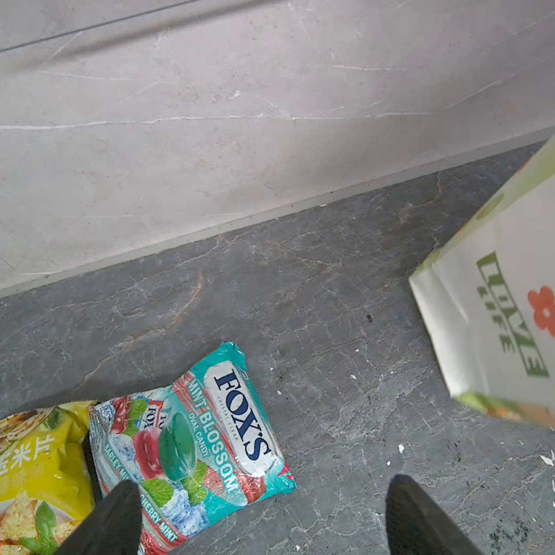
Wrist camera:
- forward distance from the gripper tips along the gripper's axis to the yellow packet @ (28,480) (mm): 123
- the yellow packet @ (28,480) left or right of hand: left
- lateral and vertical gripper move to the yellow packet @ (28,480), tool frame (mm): 180 left / 150 down
